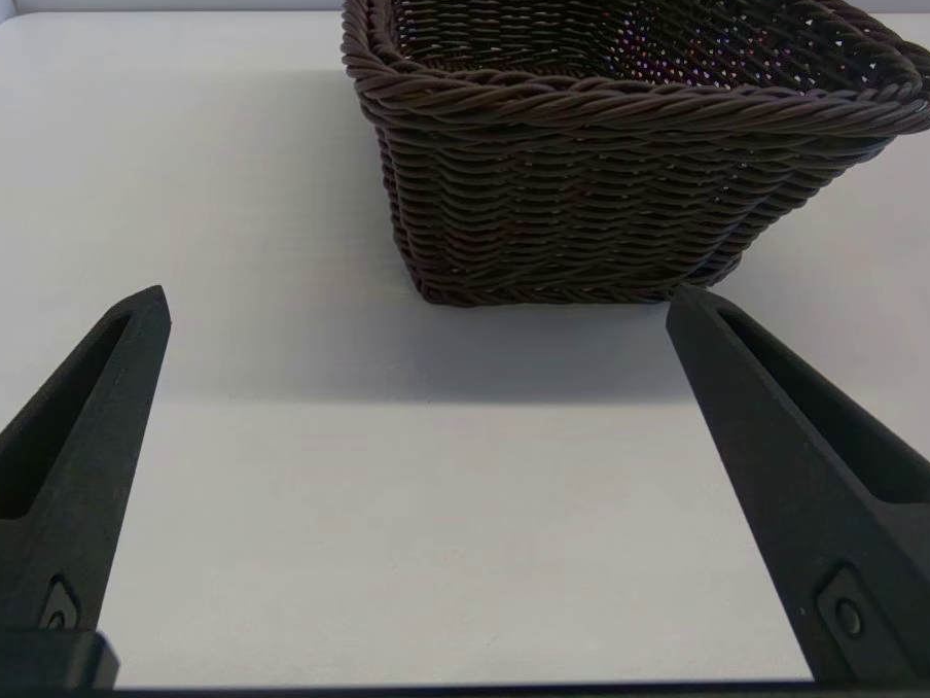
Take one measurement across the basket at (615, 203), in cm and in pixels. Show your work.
True size ≈ 16.6 cm
Opposite edges: (376, 131), (920, 131)
Size in the image = 920 − 376 = 544 px
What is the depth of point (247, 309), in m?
0.28
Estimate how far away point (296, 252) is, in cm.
31.5
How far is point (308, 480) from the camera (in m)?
0.22
